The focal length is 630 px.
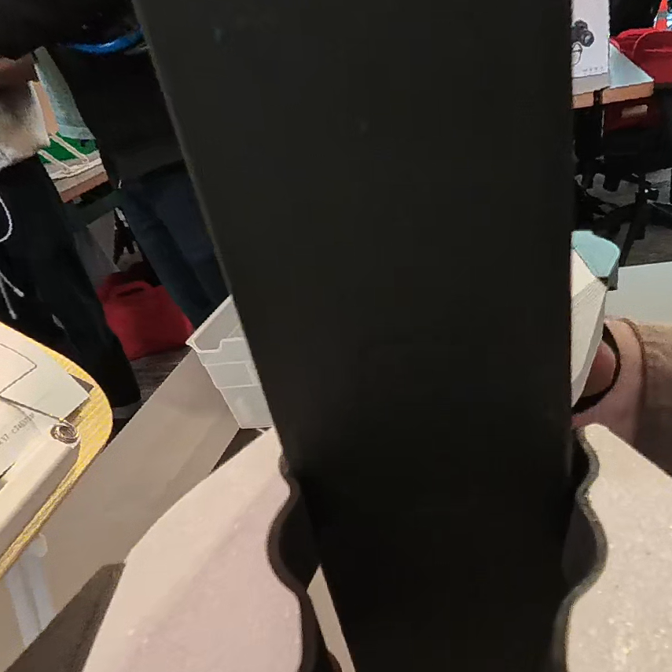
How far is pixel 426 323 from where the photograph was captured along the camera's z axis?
9.1 cm

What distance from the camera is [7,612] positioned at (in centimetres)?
48.7

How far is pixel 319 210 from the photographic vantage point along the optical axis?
0.09 meters

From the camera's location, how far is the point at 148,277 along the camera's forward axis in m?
2.97

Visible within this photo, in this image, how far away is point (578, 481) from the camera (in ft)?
0.36

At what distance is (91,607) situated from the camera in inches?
3.23
